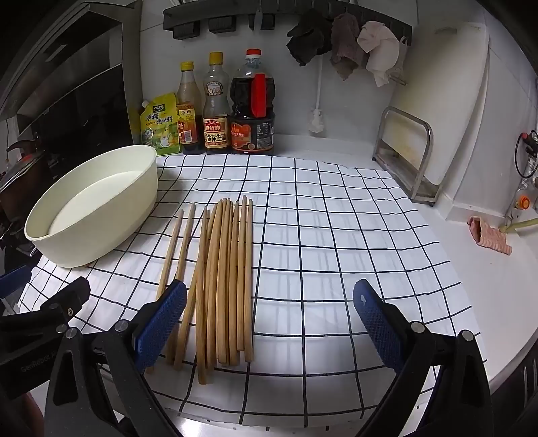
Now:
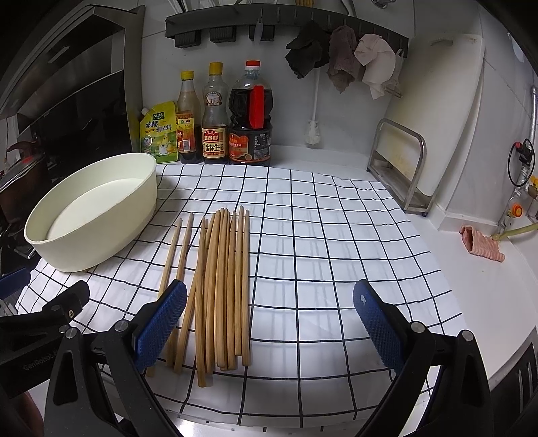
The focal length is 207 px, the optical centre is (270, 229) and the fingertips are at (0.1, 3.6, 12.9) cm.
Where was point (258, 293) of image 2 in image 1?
[262, 284]
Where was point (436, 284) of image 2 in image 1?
[446, 276]
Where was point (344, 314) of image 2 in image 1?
[352, 307]
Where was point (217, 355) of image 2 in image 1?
[218, 351]
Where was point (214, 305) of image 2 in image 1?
[216, 298]
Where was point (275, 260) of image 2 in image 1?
[279, 250]
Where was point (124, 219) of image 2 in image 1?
[124, 212]
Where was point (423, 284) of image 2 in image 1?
[432, 275]
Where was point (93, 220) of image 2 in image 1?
[91, 214]
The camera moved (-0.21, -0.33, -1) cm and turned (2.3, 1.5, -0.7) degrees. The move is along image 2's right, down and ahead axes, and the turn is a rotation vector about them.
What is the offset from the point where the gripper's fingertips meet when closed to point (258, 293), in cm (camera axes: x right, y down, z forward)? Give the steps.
In image 1: (262, 284)
Lens distortion: small
With the camera's turn undone = (262, 284) rotated by (-2.3, -1.5, 0.7) degrees = (256, 293)
Disparity in x = 256 − 258 = -2 px, too small to triangulate
Depth by eye ≈ 22.3 cm
Right of the camera ≈ -1.3 cm
Down from the camera ≈ 7.1 cm
Offset = (right, down, depth) − fingertips = (-1.3, 7.1, 22.3) − (0.1, 3.6, 12.9) = (-1.4, 3.5, 9.4) cm
Between the fingers? no
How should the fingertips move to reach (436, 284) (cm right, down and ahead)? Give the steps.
In image 1: (446, 276)
Lens distortion: too large to triangulate
Depth by eye ≈ 21.4 cm
Right of the camera ≈ 23.5 cm
Down from the camera ≈ 7.8 cm
Offset = (right, down, depth) − fingertips = (23.5, 7.8, 21.4) − (0.1, 3.6, 12.9) = (23.4, 4.2, 8.5) cm
Between the fingers? no
